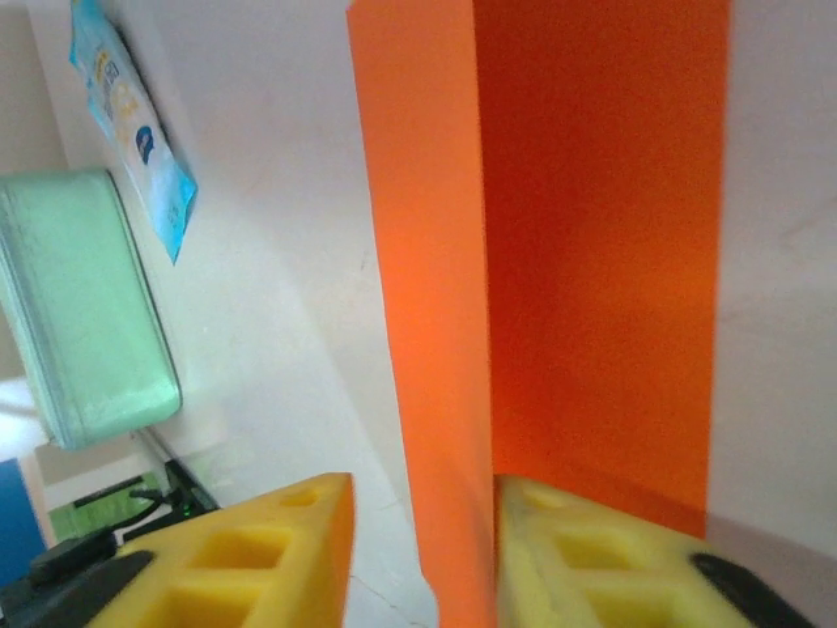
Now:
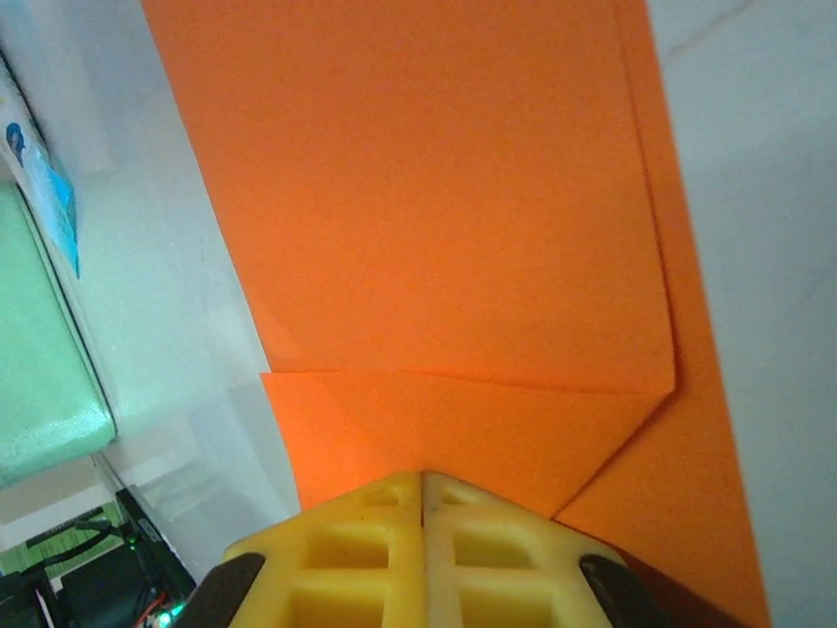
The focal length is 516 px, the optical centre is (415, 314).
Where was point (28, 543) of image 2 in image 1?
[75, 504]
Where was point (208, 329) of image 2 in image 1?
[349, 322]
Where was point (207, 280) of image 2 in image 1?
[361, 283]
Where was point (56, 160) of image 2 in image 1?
[181, 160]
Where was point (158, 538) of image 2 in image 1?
[213, 506]
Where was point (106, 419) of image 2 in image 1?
[175, 393]
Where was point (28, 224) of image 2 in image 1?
[118, 210]
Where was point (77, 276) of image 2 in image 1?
[173, 263]
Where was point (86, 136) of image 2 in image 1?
[233, 149]
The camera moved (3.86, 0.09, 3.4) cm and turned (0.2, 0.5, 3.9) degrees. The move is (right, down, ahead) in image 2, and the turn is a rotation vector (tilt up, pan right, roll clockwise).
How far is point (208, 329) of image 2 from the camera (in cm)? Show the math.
Match in image 1: (349, 322)
Lens distortion: small
Corrected for the turn = (349, 322) rotated by (-0.2, -0.5, -3.9) degrees = (345, 328)
Parallax in x = 345 - 208 = 137 px
Pixels from centre = 345 - 415 = -70 px
Depth = (focal length · move right - pixels from centre · move ahead) / parallax = (516 · 3.86 - (-70) · 3.4) / 137 = (1991.76 - (-238)) / 137 = 2229.76 / 137 = 16.3 cm
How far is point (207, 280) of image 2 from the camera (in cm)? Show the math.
Match in image 1: (361, 283)
Lens distortion: small
Corrected for the turn = (361, 283) rotated by (-0.2, -0.5, -3.9) degrees = (355, 289)
Parallax in x = 355 - 207 = 148 px
Pixels from centre = 355 - 415 = -60 px
Depth = (focal length · move right - pixels from centre · move ahead) / parallax = (516 · 3.86 - (-60) · 3.4) / 148 = (1991.76 - (-204)) / 148 = 2195.76 / 148 = 14.8 cm
